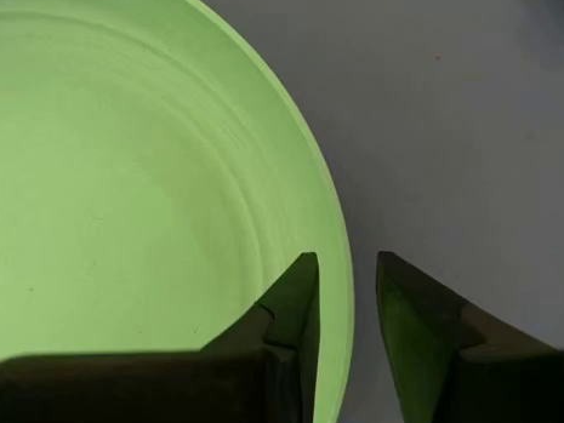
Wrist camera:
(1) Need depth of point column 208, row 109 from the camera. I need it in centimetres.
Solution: That's 14.9 centimetres.
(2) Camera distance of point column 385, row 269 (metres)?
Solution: Somewhere near 0.093 metres.
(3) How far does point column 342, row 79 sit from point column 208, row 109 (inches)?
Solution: I get 2.3 inches.
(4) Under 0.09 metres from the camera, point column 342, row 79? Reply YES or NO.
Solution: NO.
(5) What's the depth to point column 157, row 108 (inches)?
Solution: Roughly 6.1 inches.
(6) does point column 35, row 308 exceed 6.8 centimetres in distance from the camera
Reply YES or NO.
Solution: YES.
